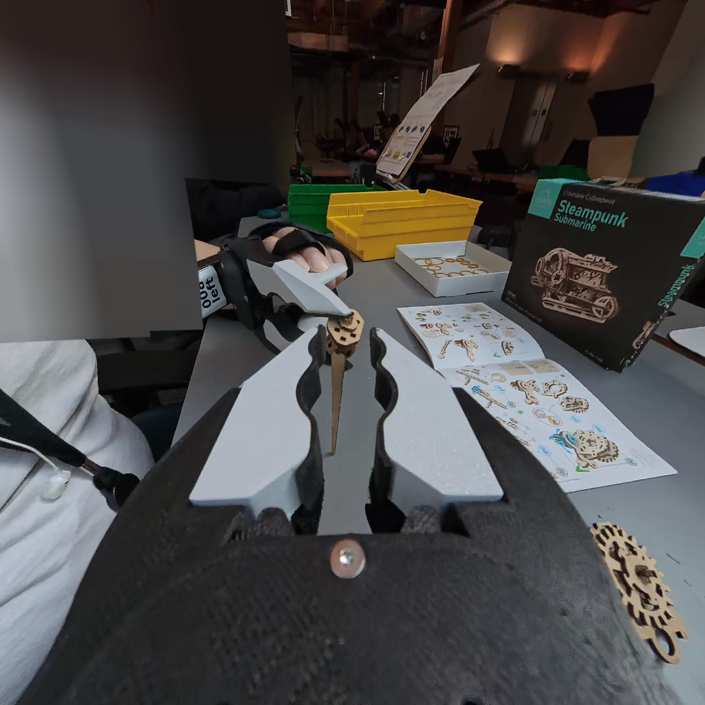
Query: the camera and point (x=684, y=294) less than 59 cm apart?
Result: no
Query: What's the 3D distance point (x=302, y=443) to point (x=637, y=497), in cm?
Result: 28.0 cm
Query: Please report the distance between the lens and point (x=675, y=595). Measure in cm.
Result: 17.3 cm
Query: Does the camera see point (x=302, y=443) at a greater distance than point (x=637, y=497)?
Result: no
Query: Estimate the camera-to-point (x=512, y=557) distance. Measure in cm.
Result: 5.4 cm
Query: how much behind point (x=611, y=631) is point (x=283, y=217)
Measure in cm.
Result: 95.0 cm
